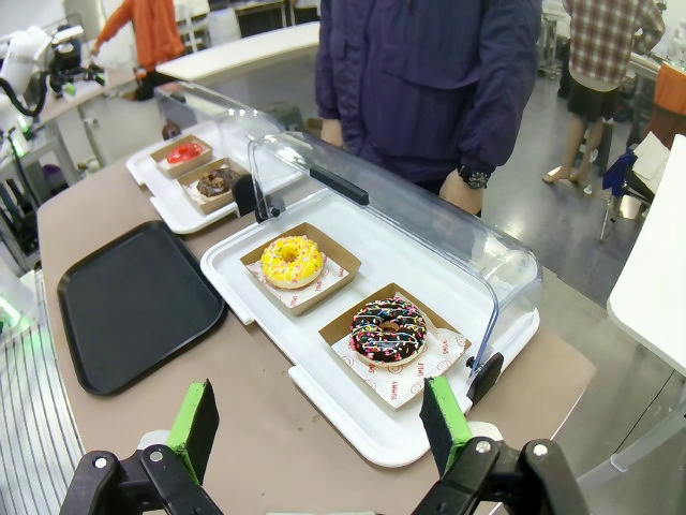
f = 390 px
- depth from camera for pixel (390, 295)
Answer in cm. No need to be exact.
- It's 52 cm away.
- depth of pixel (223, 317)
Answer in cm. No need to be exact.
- 54 cm from the camera.
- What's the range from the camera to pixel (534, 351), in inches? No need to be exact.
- That's 18 in.
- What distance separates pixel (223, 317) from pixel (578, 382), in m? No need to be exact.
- Somewhere around 0.50 m.
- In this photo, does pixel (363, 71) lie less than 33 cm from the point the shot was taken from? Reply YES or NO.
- NO.
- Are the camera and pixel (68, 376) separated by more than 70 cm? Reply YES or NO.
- NO.
